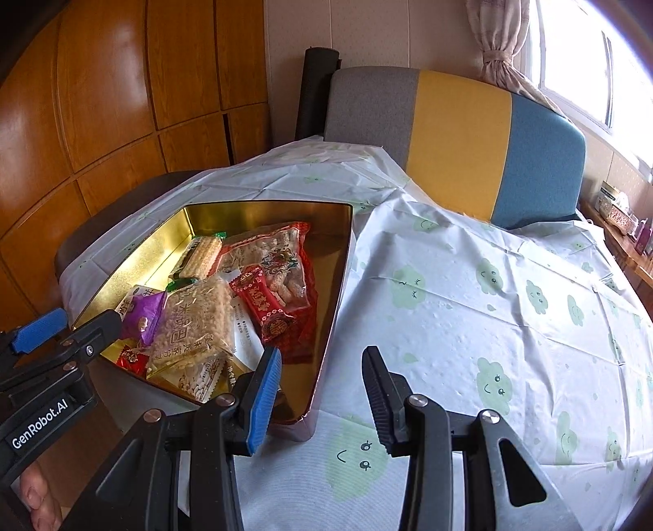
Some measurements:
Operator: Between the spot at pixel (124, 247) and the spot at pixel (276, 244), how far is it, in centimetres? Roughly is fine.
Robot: About 34 centimetres, straight-line.
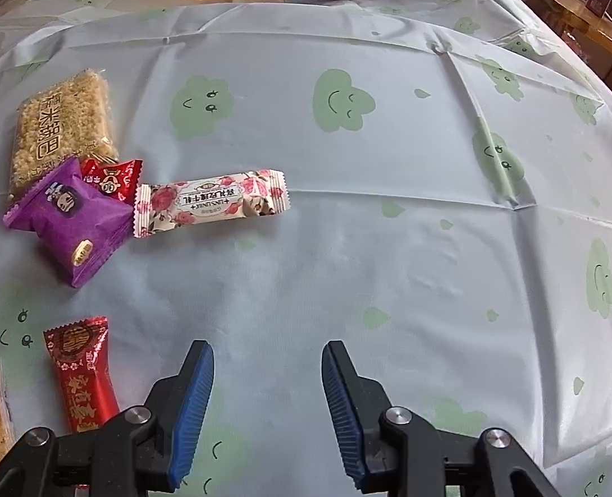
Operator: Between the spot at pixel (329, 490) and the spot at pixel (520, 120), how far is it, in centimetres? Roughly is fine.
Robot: About 30 centimetres, straight-line.
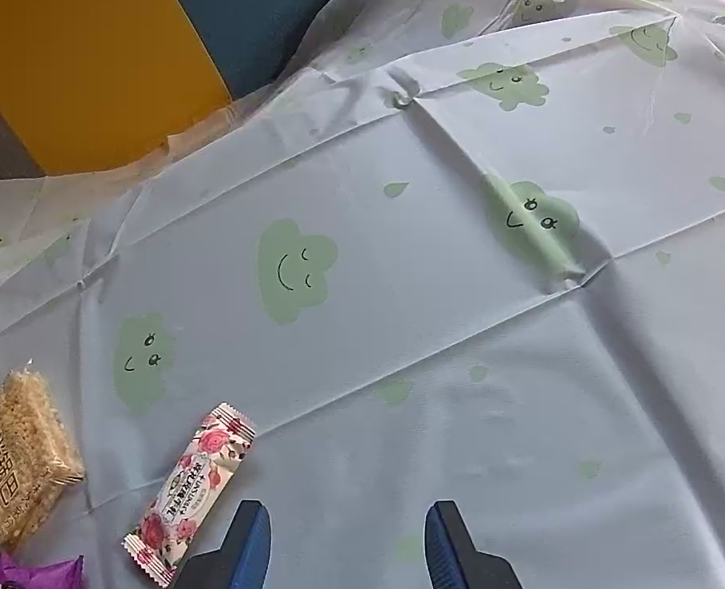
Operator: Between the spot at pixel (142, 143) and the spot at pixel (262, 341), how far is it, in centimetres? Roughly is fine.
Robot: About 71 centimetres, straight-line.
